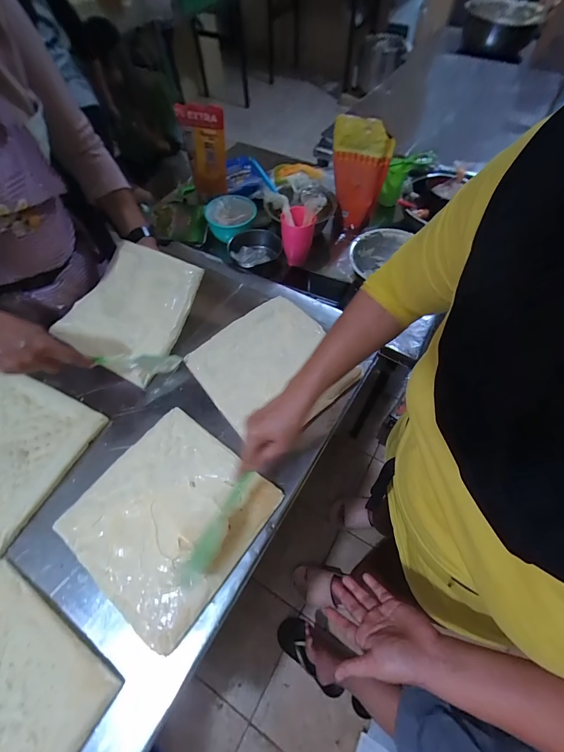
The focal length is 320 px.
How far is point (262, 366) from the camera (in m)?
0.590
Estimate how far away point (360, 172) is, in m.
0.803
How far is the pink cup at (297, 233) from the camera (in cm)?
81.0
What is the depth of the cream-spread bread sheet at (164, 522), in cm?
48.0
